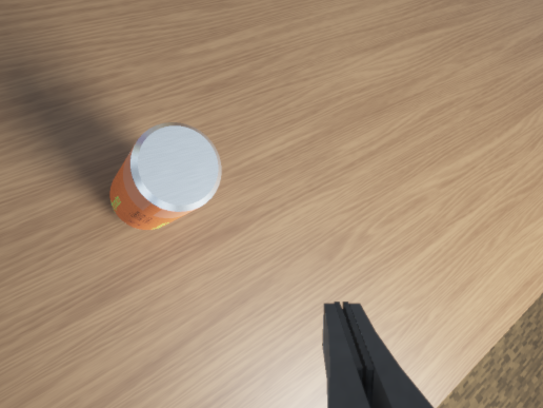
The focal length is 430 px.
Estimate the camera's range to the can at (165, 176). Approx. 300mm.
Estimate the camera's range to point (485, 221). Approx. 627mm.
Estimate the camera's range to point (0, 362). Approx. 342mm.
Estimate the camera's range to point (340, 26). Approx. 563mm.
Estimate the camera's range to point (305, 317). Approx. 469mm.
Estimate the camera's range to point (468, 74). Approx. 668mm.
